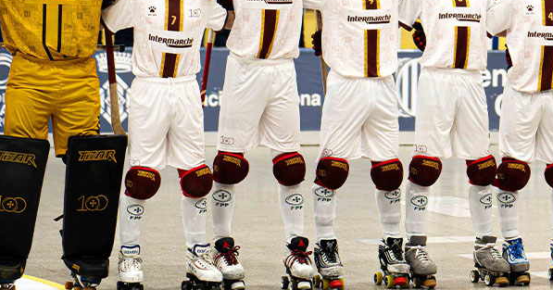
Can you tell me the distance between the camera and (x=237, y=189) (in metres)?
12.0

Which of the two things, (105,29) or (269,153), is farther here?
(269,153)

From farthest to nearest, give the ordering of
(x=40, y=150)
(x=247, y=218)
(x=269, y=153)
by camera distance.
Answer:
(x=269, y=153), (x=247, y=218), (x=40, y=150)

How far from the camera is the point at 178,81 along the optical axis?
696 centimetres

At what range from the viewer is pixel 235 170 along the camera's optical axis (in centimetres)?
715

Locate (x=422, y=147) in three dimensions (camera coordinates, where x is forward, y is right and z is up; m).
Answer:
(7.31, 0.91, -0.02)

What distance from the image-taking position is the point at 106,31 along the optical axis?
7.21 meters

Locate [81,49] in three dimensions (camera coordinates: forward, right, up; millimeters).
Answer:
(6926, -1129, 555)

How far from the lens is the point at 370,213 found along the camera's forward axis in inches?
410

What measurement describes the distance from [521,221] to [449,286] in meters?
2.68

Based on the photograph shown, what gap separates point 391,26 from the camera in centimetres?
726

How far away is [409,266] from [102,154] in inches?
79.0

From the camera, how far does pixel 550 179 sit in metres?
7.38

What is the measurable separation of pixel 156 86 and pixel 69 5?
68cm

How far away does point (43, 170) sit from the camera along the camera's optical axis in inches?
272

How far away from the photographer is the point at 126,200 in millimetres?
7046

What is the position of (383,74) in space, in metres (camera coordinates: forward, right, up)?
(7.21, 0.65, 0.43)

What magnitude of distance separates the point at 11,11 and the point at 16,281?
5.23ft

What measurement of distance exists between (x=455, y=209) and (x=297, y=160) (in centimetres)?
376

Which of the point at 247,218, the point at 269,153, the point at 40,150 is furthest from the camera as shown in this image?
the point at 269,153

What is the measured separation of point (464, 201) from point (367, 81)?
4304 millimetres

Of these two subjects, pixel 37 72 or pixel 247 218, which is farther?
pixel 247 218
